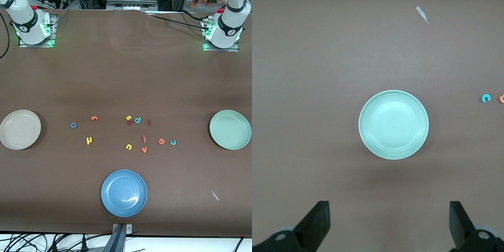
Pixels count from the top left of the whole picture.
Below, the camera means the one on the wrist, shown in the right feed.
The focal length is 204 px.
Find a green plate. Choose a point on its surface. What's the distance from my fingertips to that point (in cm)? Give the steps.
Where the fingertips would meet: at (389, 205), depth ~ 16.4 cm
Green plate: at (394, 124), depth ~ 59.0 cm
Forward = object depth - fingertip depth = 59.0 - 16.4 = 42.6 cm
Right of the fingertips ~ -1.5 cm
Down from the fingertips ~ -7.3 cm
Total distance = sqrt(forward**2 + right**2 + down**2) = sqrt(42.6**2 + (-1.5)**2 + (-7.3)**2) = 43.2 cm
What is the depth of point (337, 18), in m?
0.549
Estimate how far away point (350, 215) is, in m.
0.636
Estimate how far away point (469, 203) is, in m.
0.636
